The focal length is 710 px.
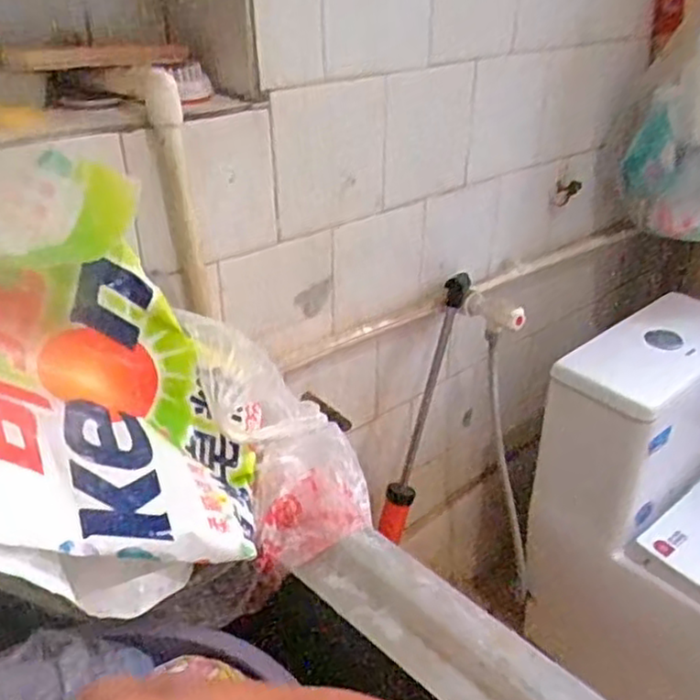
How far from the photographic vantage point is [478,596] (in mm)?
1267

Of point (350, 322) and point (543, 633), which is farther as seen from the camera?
point (543, 633)

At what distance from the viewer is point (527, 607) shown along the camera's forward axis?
1.215 meters

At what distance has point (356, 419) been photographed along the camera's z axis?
976 mm

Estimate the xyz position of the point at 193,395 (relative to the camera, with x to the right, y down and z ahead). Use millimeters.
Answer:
(-127, 39, 603)

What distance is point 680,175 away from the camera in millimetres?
957

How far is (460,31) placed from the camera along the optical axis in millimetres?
799

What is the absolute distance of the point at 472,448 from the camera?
1.173 m

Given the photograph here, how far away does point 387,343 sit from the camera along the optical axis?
948mm

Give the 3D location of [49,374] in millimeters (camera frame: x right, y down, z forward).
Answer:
(-217, 20, 543)

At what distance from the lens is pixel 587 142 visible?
102.2 centimetres

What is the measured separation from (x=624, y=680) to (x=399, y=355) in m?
0.703

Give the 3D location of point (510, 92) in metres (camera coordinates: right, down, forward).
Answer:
(0.195, -0.306, 0.877)

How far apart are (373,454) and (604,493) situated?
13.66 inches

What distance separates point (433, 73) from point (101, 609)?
63.2cm

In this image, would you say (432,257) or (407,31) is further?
(432,257)

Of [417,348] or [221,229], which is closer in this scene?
[221,229]

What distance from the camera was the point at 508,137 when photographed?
91.2 cm

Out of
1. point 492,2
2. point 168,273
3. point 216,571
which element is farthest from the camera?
point 492,2

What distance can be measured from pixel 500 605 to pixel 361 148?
0.863 m

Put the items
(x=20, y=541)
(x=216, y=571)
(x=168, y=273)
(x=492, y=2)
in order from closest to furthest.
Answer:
(x=20, y=541), (x=216, y=571), (x=168, y=273), (x=492, y=2)

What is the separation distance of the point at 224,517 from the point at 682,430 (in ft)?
2.473

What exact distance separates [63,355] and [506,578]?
36.76 inches
